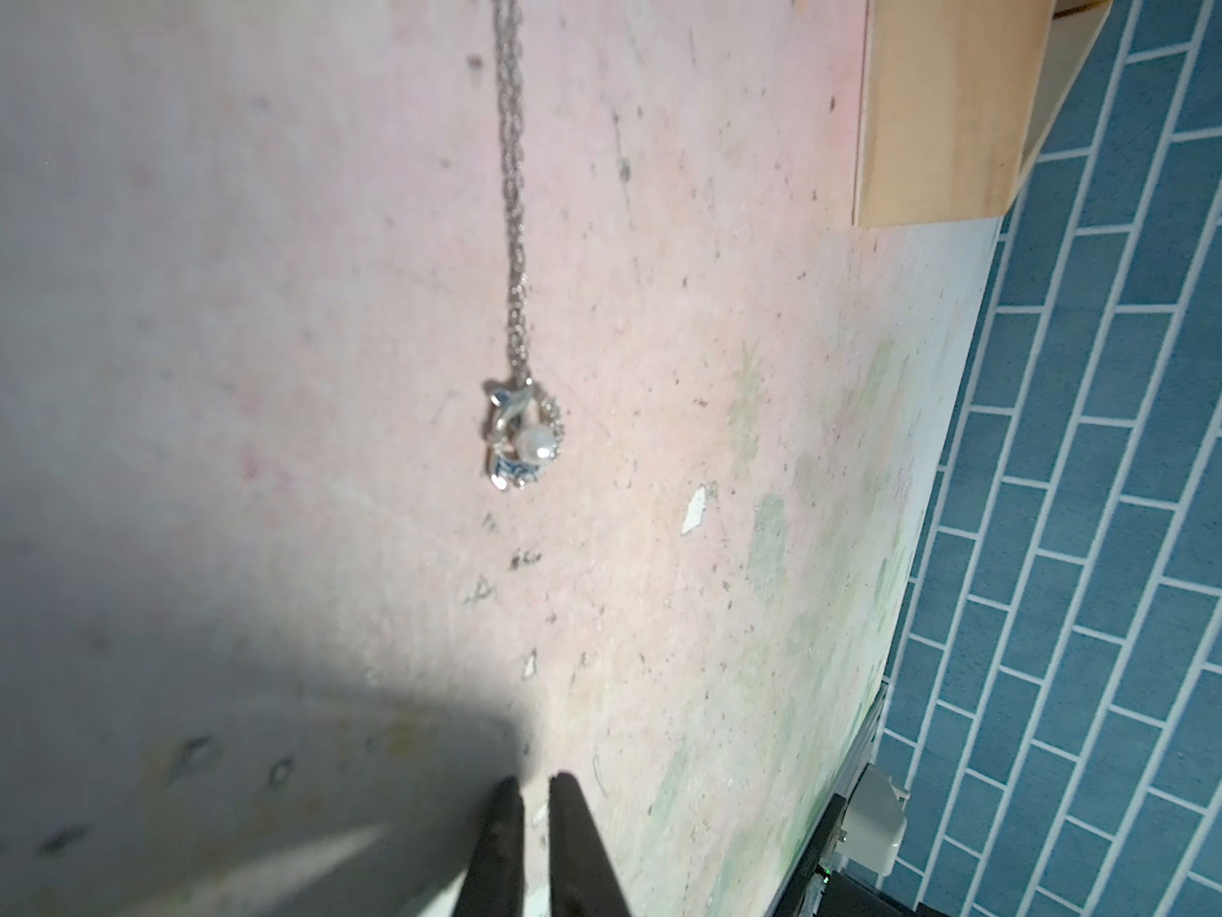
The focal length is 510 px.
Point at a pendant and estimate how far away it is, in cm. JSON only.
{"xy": [525, 425], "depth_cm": 7.8}
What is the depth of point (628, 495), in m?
0.106
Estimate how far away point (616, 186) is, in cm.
8.3
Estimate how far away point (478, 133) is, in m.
0.063
